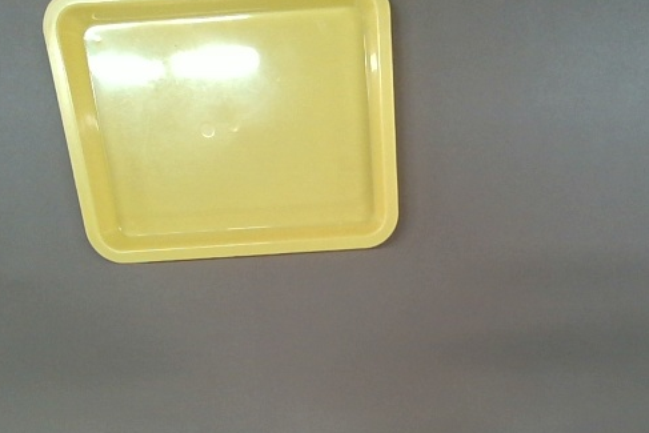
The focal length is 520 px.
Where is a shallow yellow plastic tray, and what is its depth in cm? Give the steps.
Pixel: (227, 104)
Endpoints: (65, 127), (392, 107)
Apparent span = sqrt((392 - 65)^2 + (127 - 107)^2) = 328 px
Actual span: about 33.1 cm
Distance from the camera = focal length * actual span / apparent span = 520 * 33.1 / 328 = 52.5 cm
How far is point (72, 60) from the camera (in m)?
0.51
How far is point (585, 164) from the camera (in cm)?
55.5
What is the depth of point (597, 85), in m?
0.53
